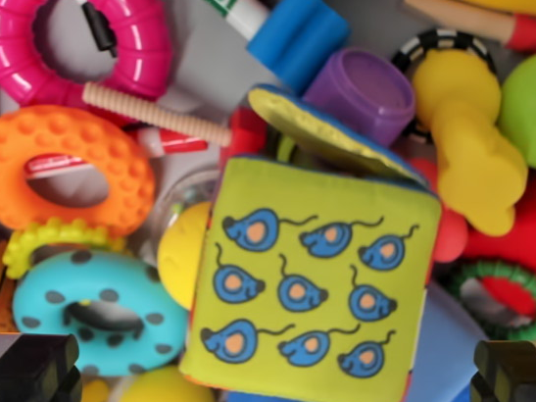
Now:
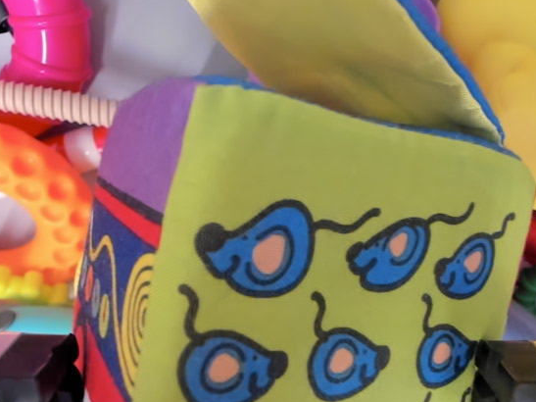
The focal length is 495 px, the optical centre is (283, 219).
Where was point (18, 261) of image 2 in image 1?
[90, 217]
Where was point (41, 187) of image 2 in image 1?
[124, 167]
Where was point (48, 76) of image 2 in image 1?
[136, 89]
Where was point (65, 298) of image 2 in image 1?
[122, 248]
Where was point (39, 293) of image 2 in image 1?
[105, 242]
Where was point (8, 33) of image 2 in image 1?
[107, 52]
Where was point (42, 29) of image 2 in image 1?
[139, 59]
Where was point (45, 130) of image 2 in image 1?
[126, 125]
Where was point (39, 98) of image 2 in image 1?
[131, 105]
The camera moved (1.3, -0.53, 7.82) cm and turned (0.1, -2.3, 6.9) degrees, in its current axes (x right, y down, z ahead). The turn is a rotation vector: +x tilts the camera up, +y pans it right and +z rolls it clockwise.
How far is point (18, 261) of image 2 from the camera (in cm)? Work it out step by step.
Match in image 1: (90, 217)
Lens distortion: small
Corrected for the turn = (90, 217) rotated by (-0.1, 2.3, -6.9) degrees = (114, 240)
Parallax in x = 114 - 18 = 96 px
Pixels from centre = 114 - 283 = -169 px
Depth = (focal length * move right - pixels from centre * move ahead) / parallax = (495 * 1.3 - (-169) * 7.82) / 96 = (643.5 - (-1321.58)) / 96 = 1965.08 / 96 = 20.5 cm
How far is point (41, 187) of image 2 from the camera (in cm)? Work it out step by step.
Match in image 1: (124, 167)
Lens distortion: small
Corrected for the turn = (124, 167) rotated by (-0.1, 2.3, -6.9) degrees = (141, 187)
Parallax in x = 141 - 41 = 100 px
Pixels from centre = 141 - 283 = -142 px
Depth = (focal length * move right - pixels from centre * move ahead) / parallax = (495 * 1.3 - (-142) * 7.82) / 100 = (643.5 - (-1110.44)) / 100 = 1753.94 / 100 = 17.5 cm
